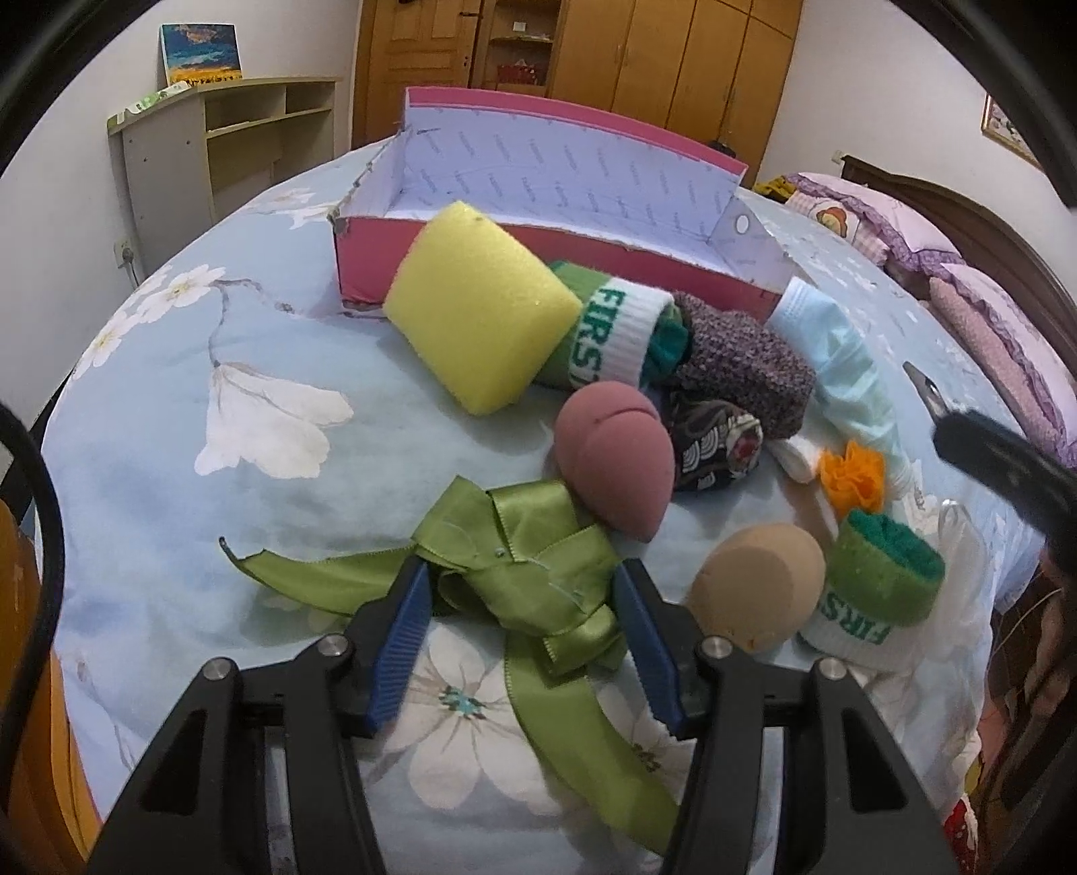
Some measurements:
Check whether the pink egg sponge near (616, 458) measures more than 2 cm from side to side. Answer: yes
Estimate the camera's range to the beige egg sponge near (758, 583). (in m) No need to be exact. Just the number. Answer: 0.10
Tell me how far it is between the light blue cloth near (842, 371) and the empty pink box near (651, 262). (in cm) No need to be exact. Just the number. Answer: 11
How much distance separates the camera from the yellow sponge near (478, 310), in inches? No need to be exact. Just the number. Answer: 5
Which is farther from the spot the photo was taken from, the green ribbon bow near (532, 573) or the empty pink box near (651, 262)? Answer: empty pink box
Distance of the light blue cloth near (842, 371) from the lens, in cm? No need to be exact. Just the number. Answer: 15
